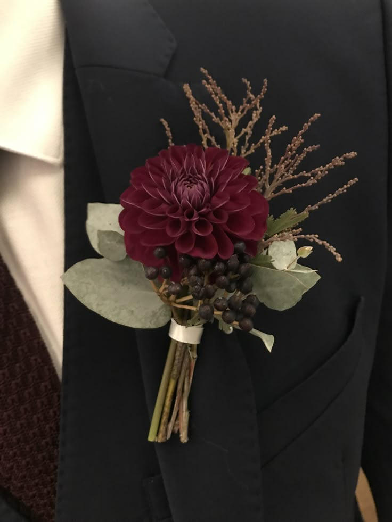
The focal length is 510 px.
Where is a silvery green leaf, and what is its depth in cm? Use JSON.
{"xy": [117, 292], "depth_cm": 22.1}
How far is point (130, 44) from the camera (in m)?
0.255
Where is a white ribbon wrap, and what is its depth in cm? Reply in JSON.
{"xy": [185, 333], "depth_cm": 22.3}
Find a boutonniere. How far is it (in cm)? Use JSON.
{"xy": [204, 242], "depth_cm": 19.4}
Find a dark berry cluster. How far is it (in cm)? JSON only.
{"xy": [212, 281], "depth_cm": 20.5}
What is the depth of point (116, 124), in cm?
25.1
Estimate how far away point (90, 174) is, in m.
0.262
